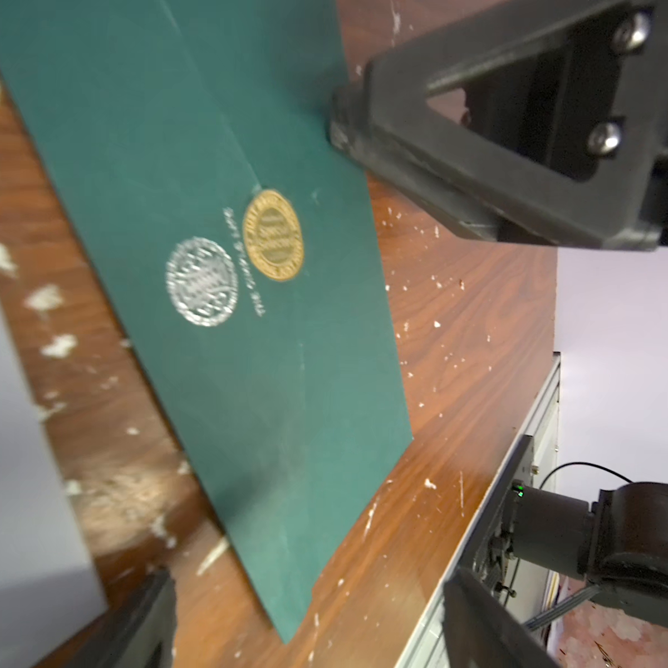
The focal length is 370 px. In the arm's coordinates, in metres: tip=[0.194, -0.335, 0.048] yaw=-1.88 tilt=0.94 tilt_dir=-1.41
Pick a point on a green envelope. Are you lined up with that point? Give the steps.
Green envelope: at (169, 98)
Spot straight below the gripper: (235, 538)
Gap right in the image ~ -0.020 m
Gap up in the image ~ 0.107 m
Image right, in the arm's axes = (cos(yaw), sin(yaw)) = (cos(-1.88), sin(-1.88)) = (-0.304, -0.953)
Image up, in the arm's axes = (-sin(yaw), cos(yaw)) = (0.953, -0.304)
Move = gap right * image right + gap up * image up = -0.020 * (-0.304, -0.953) + 0.107 * (0.953, -0.304) = (0.108, -0.013) m
Goal = tip + move = (0.194, -0.335) + (0.108, -0.013) = (0.302, -0.348) m
Length of the move = sqrt(0.108**2 + (-0.013)**2) = 0.109 m
Lined up (within 0.02 m)? 0.109 >= 0.02, so no
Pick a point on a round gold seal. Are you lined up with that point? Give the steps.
Round gold seal: at (269, 224)
Spot straight below the gripper: (235, 538)
Gap right in the image ~ 0.011 m
Gap up in the image ~ 0.087 m
Image right, in the arm's axes = (cos(yaw), sin(yaw)) = (cos(-1.88), sin(-1.88)) = (-0.304, -0.953)
Image up, in the arm's axes = (-sin(yaw), cos(yaw)) = (0.953, -0.304)
Move = gap right * image right + gap up * image up = 0.011 * (-0.304, -0.953) + 0.087 * (0.953, -0.304) = (0.080, -0.037) m
Goal = tip + move = (0.194, -0.335) + (0.080, -0.037) = (0.274, -0.372) m
Length of the move = sqrt(0.080**2 + (-0.037)**2) = 0.088 m
Lined up (within 0.02 m)? 0.088 >= 0.02, so no
